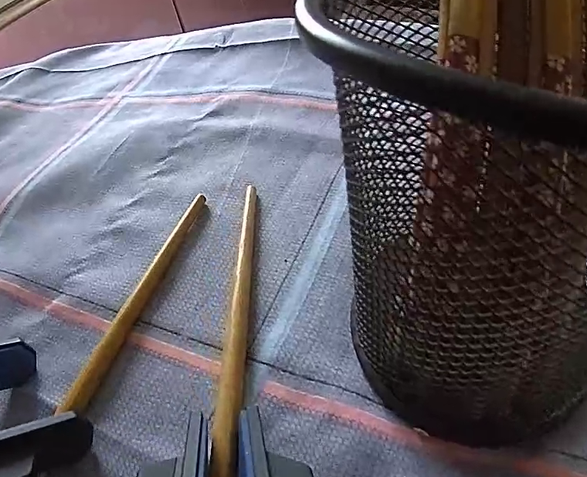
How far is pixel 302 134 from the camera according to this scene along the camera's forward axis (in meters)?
0.220

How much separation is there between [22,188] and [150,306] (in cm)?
13.4

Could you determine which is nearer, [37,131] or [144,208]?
[144,208]

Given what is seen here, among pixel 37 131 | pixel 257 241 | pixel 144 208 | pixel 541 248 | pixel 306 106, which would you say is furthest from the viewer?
pixel 37 131

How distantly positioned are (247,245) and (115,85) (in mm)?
208

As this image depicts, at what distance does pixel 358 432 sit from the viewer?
0.385 ft

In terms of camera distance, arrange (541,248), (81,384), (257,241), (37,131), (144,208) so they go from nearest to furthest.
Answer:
1. (541,248)
2. (81,384)
3. (257,241)
4. (144,208)
5. (37,131)

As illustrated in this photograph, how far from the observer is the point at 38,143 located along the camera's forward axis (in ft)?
0.888

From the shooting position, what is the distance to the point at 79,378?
0.445ft

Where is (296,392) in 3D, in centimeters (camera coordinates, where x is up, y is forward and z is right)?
(-4.3, 12.9, 0.1)

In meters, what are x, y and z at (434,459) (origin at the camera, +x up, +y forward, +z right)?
(-0.055, 0.110, 0.038)

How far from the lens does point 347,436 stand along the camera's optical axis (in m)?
0.117

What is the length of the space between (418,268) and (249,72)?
0.219m

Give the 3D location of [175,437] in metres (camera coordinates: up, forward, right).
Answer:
(-0.056, 0.123, -0.033)

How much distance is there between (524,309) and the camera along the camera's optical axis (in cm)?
7.8

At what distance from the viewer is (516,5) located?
0.095m

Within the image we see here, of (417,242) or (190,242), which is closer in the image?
(417,242)

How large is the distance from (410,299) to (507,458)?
5.6 centimetres

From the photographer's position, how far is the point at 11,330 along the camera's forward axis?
160 millimetres

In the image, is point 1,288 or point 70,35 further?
point 70,35

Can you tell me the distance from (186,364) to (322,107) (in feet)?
0.491

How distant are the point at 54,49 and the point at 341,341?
84.6 centimetres

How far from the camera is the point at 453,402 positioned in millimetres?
104
